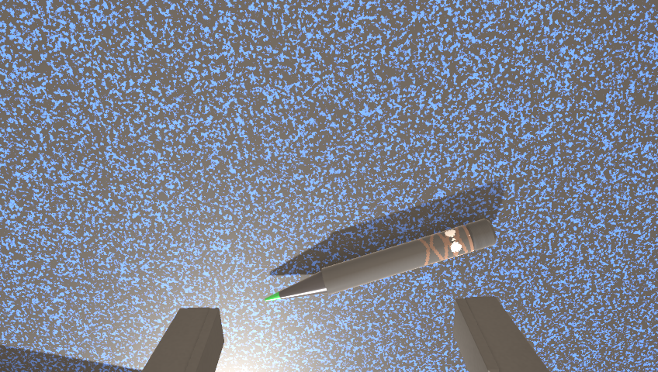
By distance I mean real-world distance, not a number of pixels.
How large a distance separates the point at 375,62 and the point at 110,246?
0.387 ft

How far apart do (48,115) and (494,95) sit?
15.1 cm

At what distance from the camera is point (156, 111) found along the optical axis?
14.7 cm

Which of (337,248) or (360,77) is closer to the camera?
(360,77)

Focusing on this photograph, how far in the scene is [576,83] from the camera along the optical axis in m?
0.150

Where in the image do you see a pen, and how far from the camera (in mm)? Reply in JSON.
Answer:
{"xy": [394, 260], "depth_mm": 160}

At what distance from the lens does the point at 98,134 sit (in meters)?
0.149

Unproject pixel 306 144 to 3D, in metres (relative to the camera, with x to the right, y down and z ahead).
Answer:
(-0.008, -0.015, 0.153)

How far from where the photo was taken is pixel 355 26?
0.461ft

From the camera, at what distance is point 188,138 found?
0.151m

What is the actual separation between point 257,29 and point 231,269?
0.089 metres

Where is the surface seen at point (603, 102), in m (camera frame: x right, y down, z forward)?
(0.096, -0.029, 0.153)

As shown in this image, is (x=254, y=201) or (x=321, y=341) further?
(x=321, y=341)

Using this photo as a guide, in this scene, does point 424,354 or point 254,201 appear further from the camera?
point 424,354

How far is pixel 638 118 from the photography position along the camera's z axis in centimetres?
15.6

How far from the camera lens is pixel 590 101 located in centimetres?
15.3

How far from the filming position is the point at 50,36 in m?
0.137
